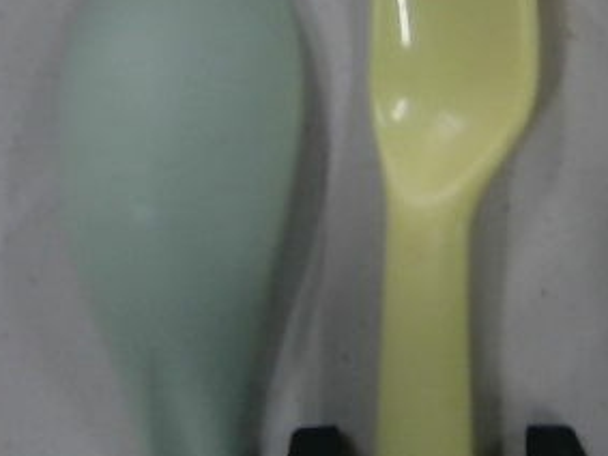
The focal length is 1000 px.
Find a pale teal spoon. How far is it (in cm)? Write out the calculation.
Position in the image: (181, 168)
Endpoints: (74, 260), (306, 247)
Size in pixels = sqrt((306 - 74)^2 + (260 - 247)^2) = 232 px
Real size: about 3.6 cm
Depth = focal length * real size / size in pixels = 1000 * 3.6 / 232 = 15.5 cm
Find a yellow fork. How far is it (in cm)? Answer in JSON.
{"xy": [447, 108], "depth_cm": 14.0}
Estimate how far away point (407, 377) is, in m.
0.14
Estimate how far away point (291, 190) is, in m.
0.15
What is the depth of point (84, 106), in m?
0.15
